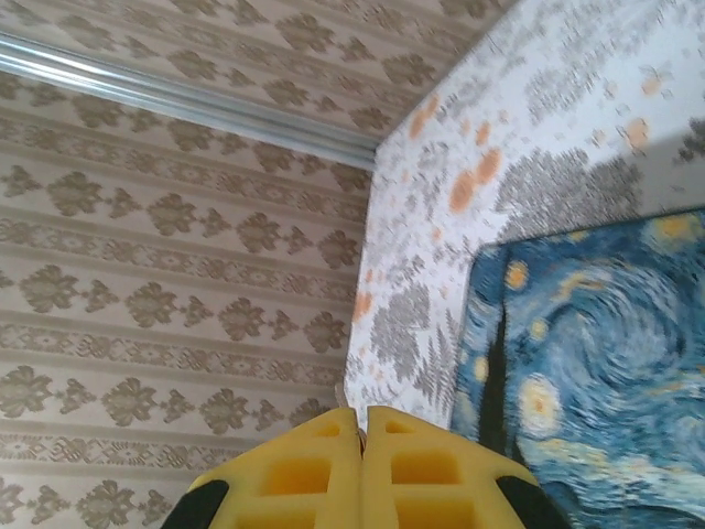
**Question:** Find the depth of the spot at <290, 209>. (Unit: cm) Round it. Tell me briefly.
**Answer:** 73 centimeters, roughly.

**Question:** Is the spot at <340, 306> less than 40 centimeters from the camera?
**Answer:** no

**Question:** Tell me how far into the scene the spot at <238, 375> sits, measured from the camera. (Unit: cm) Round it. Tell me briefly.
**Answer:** Close to 67 centimeters.

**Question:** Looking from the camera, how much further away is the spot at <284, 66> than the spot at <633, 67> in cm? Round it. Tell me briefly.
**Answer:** by 34 centimeters

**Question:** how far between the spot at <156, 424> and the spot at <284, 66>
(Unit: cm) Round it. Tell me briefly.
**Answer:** Close to 54 centimeters.

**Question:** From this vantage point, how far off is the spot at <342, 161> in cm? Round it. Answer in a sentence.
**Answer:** That's 76 centimeters.

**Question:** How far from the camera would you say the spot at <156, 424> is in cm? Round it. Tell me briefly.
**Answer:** 63 centimeters.

